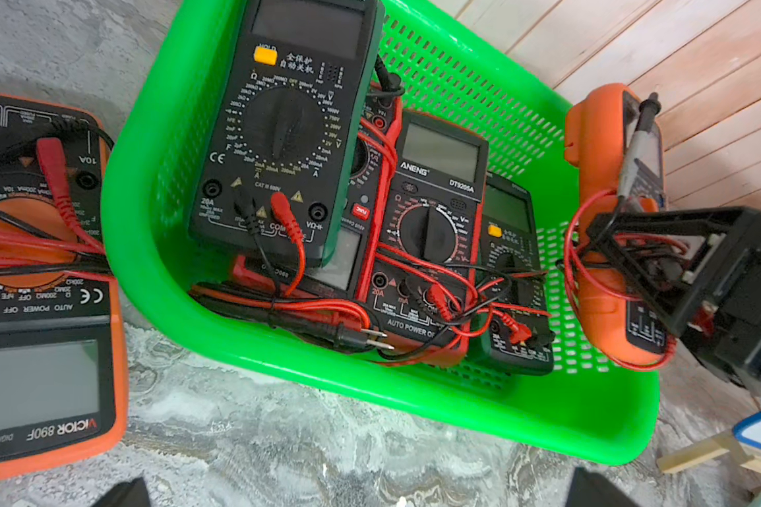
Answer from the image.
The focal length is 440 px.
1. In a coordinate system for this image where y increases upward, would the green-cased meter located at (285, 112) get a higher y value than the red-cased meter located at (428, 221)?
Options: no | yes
yes
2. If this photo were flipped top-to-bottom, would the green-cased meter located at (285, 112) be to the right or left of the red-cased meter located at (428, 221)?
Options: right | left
left
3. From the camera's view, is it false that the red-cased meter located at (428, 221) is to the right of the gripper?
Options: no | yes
no
